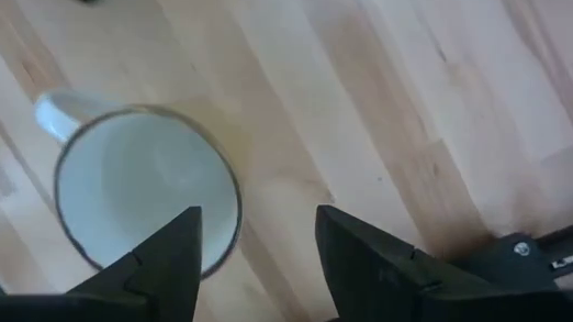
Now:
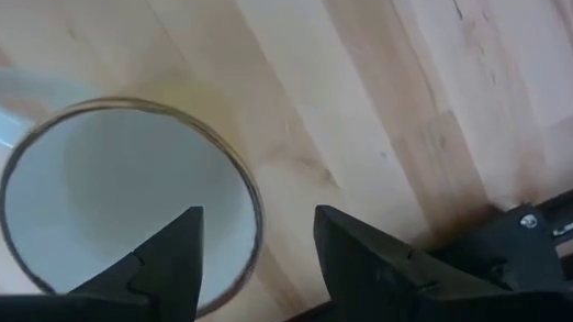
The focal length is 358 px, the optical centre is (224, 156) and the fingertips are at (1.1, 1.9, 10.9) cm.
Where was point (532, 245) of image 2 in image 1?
[529, 273]
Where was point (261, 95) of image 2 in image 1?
[270, 122]
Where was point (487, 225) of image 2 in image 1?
[486, 253]
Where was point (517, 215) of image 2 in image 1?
[511, 243]
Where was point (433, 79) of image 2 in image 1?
[422, 113]
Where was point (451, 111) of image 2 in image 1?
[442, 141]
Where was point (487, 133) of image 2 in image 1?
[480, 163]
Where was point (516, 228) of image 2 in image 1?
[511, 254]
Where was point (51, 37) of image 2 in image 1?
[104, 69]
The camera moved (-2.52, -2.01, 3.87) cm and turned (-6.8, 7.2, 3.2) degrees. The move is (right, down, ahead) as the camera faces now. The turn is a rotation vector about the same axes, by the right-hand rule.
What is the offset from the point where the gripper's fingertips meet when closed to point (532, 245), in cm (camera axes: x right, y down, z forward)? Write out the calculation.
Match in image 1: (529, 273)
Lens distortion: small
Corrected for the turn = (529, 273) rotated by (6.8, -7.2, -3.2) degrees = (456, 205)
Parallax in x = 456 - 532 = -76 px
Pixels from centre = 456 - 224 = 232 px
Depth = (focal length × move right - pixels from centre × move ahead) / parallax = (358 × (-2.52) - 232 × 3.87) / (-76) = (-902.16 - 897.84) / (-76) = -1800 / (-76) = 23.7 cm
Right of the camera ≈ 20.7 cm
Down from the camera ≈ 6.0 cm
Offset = (right, down, depth) - fingertips = (20.7, 6.0, 23.7) - (1.1, 1.9, 10.9) = (19.6, 4.1, 12.8) cm
Between the fingers? no
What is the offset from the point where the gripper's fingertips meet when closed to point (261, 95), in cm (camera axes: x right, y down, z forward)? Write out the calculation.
Match in image 1: (270, 122)
Lens distortion: small
Corrected for the turn = (270, 122) rotated by (6.8, -7.2, -3.2) degrees = (222, 78)
Parallax in x = 222 - 261 = -39 px
Pixels from centre = 222 - 224 = -2 px
Depth = (focal length × move right - pixels from centre × move ahead) / parallax = (358 × (-2.52) - (-2) × 3.87) / (-39) = (-902.16 - (-7.74)) / (-39) = -894.42 / (-39) = 22.9 cm
Right of the camera = (x - centre x) × depth / focal length = (261 - 224) × 22.9 / 358 = 2.4 cm
Down from the camera = (y - centre y) × depth / focal length = (95 - 156) × 22.9 / 358 = -3.9 cm
Offset = (right, down, depth) - fingertips = (2.4, -3.9, 22.9) - (1.1, 1.9, 10.9) = (1.3, -5.8, 12.0) cm
Between the fingers? no
